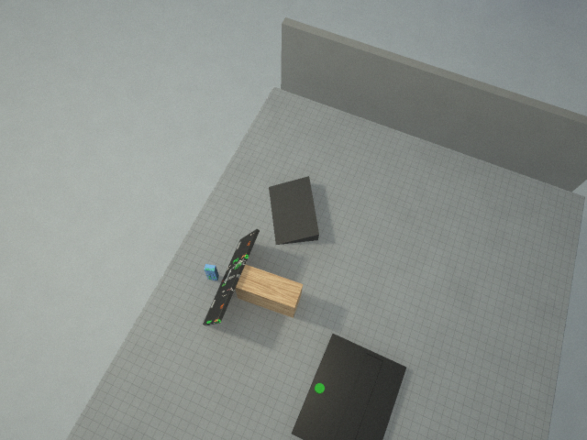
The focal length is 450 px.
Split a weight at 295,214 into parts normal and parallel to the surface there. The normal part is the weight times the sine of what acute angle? 71°
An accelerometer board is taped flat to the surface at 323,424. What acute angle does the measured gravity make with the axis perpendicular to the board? 0°
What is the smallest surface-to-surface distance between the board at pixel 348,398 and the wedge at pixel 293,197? 0.18 metres
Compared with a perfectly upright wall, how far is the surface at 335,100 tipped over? 0°
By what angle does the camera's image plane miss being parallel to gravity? 64°
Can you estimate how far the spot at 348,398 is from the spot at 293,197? 0.37 metres
